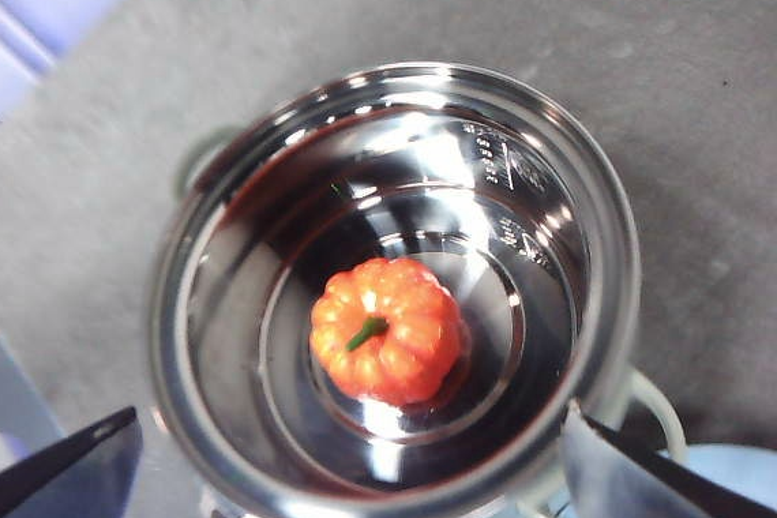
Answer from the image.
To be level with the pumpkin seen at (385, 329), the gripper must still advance 166 mm.
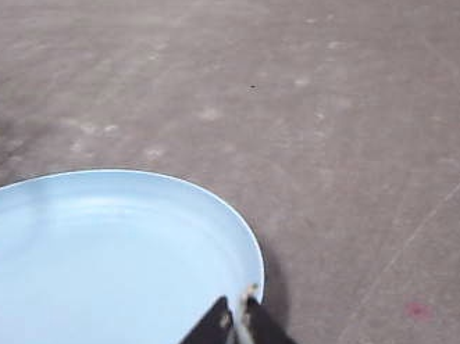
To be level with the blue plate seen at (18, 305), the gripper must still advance 155 mm.
